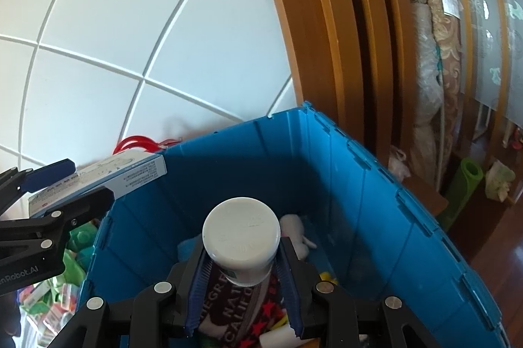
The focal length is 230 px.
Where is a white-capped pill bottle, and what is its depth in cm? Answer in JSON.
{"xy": [241, 238], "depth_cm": 9.7}
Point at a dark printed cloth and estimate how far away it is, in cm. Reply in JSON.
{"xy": [241, 313], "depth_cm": 35.1}
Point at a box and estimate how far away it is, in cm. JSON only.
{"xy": [105, 181], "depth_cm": 14.7}
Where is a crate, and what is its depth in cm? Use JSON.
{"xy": [381, 211], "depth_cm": 25.0}
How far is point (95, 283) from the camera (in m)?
0.227
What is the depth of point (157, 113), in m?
0.678
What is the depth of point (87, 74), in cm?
53.9
